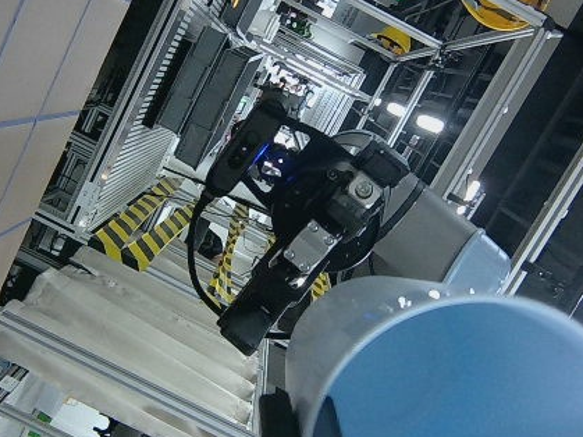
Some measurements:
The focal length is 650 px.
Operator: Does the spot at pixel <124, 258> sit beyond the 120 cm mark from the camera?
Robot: Yes.
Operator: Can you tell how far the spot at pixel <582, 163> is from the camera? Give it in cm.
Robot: 129.8 cm.
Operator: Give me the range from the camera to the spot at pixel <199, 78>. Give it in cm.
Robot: 208.5 cm.
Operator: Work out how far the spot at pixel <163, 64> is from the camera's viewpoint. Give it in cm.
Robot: 192.3 cm.
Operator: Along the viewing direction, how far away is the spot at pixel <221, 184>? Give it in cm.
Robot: 45.2 cm.
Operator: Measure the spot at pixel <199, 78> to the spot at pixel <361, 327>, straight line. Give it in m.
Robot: 2.010 m.
